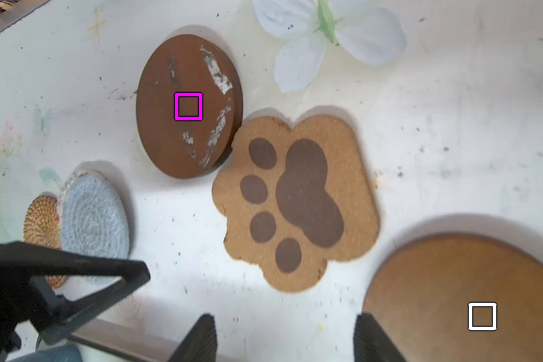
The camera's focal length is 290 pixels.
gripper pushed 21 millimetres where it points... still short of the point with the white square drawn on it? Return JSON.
{"estimate": true}
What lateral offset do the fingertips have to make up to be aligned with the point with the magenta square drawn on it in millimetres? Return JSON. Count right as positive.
{"right_mm": -75}
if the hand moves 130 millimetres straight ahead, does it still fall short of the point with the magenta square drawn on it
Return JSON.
{"estimate": true}
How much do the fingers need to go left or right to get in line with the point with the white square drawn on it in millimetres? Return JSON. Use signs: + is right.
{"right_mm": 104}
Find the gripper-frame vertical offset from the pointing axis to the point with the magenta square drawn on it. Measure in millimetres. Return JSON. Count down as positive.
{"down_mm": -22}
